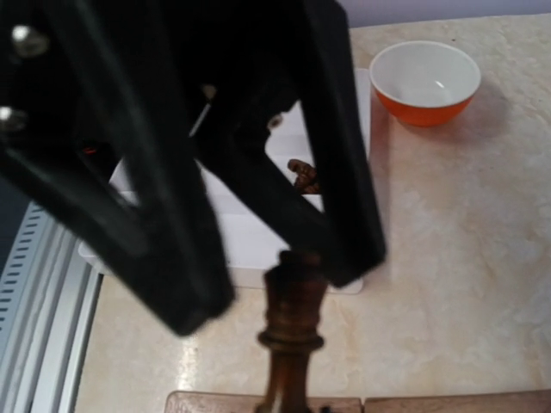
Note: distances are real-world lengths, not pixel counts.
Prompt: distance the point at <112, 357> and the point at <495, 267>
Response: That's roughly 34.3 cm.

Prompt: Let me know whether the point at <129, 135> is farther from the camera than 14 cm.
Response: No

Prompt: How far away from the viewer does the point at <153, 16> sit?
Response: 7.1 cm or so.

